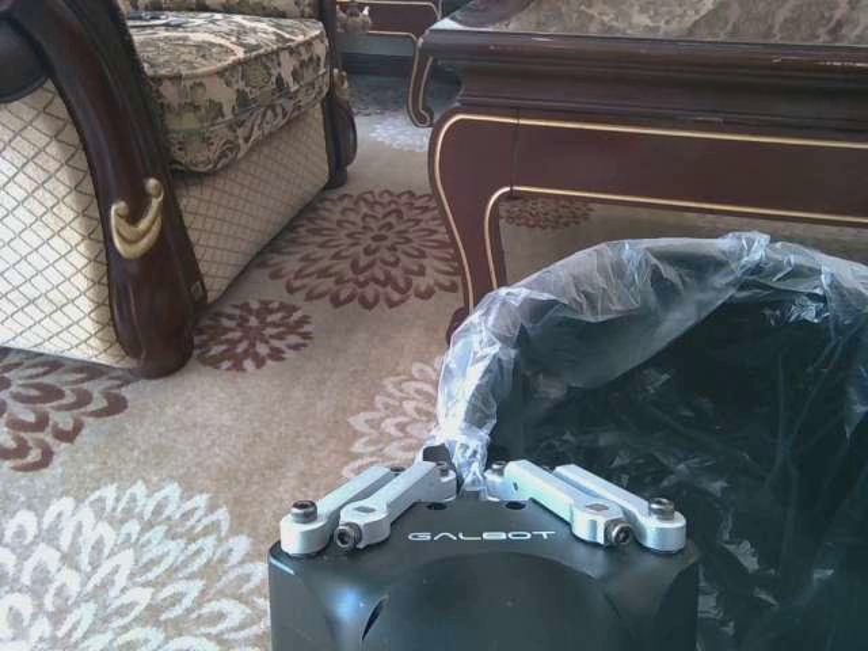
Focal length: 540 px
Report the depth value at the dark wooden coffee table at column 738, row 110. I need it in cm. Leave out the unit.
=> 62.2
